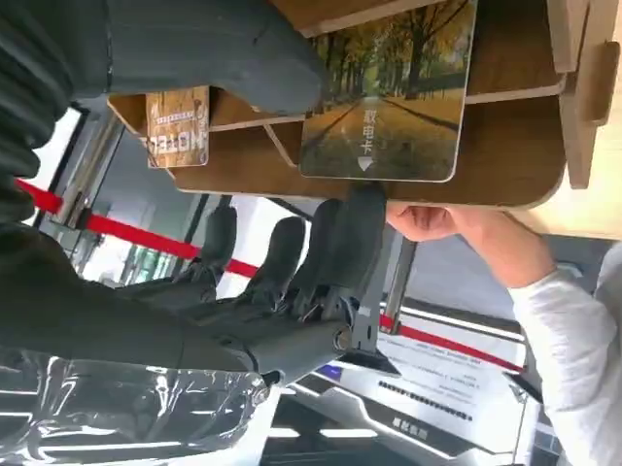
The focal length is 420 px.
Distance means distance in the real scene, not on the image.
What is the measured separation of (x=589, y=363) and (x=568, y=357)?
30mm

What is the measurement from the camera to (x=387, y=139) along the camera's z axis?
0.363 feet

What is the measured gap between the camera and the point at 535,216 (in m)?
0.490

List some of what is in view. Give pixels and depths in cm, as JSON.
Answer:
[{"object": "card", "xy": [387, 92], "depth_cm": 11.0}]

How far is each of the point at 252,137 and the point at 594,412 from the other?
24.59 inches

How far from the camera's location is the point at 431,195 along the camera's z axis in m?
0.148

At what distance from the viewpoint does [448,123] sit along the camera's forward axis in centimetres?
10.0

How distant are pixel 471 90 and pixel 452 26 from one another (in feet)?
0.053

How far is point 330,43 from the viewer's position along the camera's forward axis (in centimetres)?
12.1

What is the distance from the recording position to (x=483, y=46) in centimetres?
10.0

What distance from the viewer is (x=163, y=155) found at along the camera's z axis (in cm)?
18.2

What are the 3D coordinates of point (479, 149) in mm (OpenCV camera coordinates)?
(57, -28, 142)

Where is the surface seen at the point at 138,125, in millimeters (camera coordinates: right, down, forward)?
(-80, -50, 196)

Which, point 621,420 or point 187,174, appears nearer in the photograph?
point 187,174

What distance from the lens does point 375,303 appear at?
1.559 meters

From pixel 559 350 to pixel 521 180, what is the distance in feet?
1.781

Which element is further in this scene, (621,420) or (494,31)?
(621,420)

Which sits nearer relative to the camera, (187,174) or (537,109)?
(537,109)
